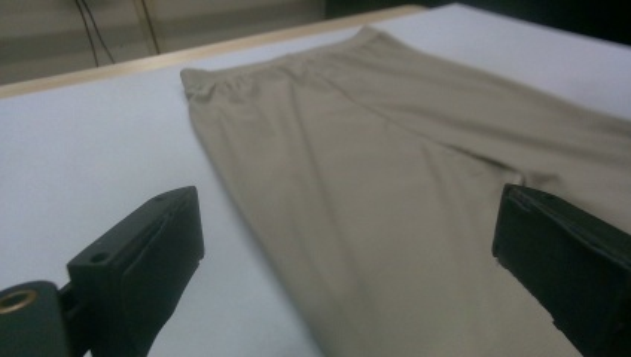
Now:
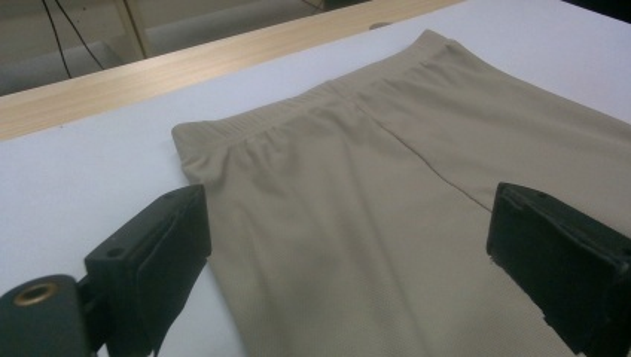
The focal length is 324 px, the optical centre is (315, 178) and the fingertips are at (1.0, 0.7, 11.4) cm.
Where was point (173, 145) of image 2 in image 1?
[180, 81]
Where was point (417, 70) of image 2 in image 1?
[354, 49]
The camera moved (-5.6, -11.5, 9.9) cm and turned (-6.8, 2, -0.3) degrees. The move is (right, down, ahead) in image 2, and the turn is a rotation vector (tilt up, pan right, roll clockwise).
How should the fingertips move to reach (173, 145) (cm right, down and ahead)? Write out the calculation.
Same point in image 1: (180, 81)
Lens distortion: small
With the camera's turn undone = (180, 81) rotated by (6.8, -2, 0.3) degrees = (161, 35)
Parallax in y = 35 - 145 = -110 px
Pixels from centre = 35 - 178 = -143 px
Depth = (focal length * move down - pixels from centre * move ahead) / parallax = (324 * (-11.5) - (-143) * 9.9) / (-110) = (-3726 - (-1415.7)) / (-110) = -2310.3 / (-110) = 21.0 cm
Right of the camera = (x - centre x) * depth / focal length = (173 - 315) * 21.0 / 324 = -9.2 cm
Down from the camera = (y - centre y) * depth / focal length = (145 - 178) * 21.0 / 324 = -2.1 cm
Offset = (right, down, depth) - fingertips = (-9.2, -2.1, 21.0) - (1.0, 0.7, 11.4) = (-10.2, -2.8, 9.6) cm
Between the fingers? no
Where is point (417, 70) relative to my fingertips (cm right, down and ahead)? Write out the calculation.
Same point in image 1: (354, 49)
Lens distortion: small
With the camera's turn undone = (354, 49) rotated by (6.8, -2, 0.3) degrees = (345, 3)
Parallax in x = 345 - 417 = -72 px
Pixels from centre = 345 - 315 = 30 px
Depth = (focal length * move right - pixels from centre * move ahead) / parallax = (324 * (-5.6) - 30 * 9.9) / (-72) = (-1814.4 - 297) / (-72) = -2111.4 / (-72) = 29.3 cm
Right of the camera = (x - centre x) * depth / focal length = (417 - 315) * 29.3 / 324 = 9.2 cm
Down from the camera = (y - centre y) * depth / focal length = (70 - 178) * 29.3 / 324 = -9.8 cm
Offset = (right, down, depth) - fingertips = (9.2, -9.8, 29.3) - (1.0, 0.7, 11.4) = (8.2, -10.5, 17.9) cm
Between the fingers? no
